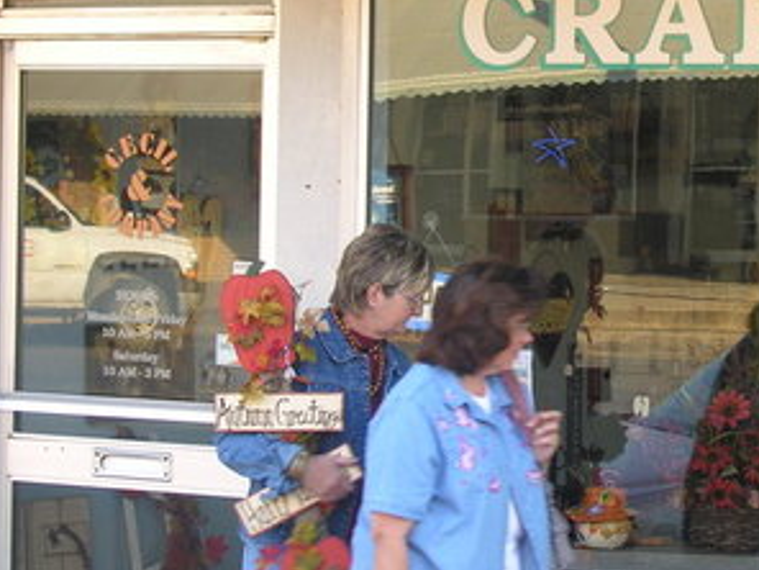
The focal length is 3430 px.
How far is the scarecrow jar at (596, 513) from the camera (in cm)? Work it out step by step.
Edge pixels: (600, 484), (600, 549)
True size ≈ 16.9 cm
Size in the image = 549 - 484 = 65 px
Distance from the camera = focal length · true size / size in the image = 3430 · 16.9 / 65 = 891.8 cm
